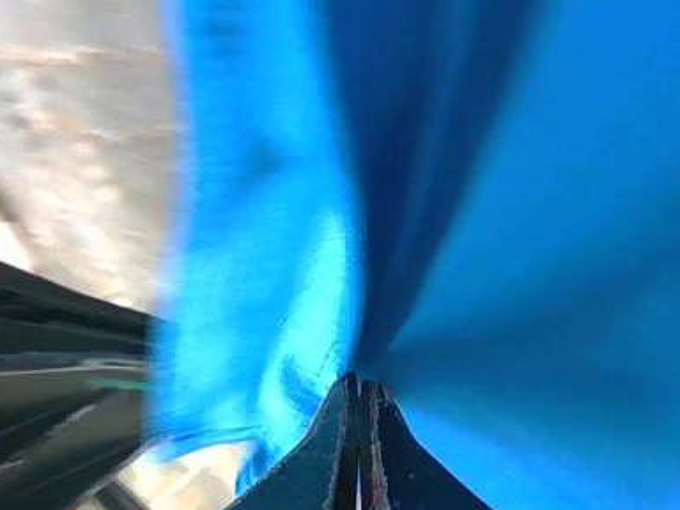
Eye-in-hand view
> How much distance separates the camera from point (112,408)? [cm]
It's roughly 15.7 centimetres from the lens.
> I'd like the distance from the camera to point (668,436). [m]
Estimated at 0.119 metres.
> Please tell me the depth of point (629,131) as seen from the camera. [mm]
Point (629,131) sits about 98 millimetres away.
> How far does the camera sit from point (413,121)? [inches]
4.7 inches, roughly.
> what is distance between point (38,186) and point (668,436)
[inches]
About 8.7 inches apart.
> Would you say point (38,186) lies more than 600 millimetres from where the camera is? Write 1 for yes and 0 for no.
0
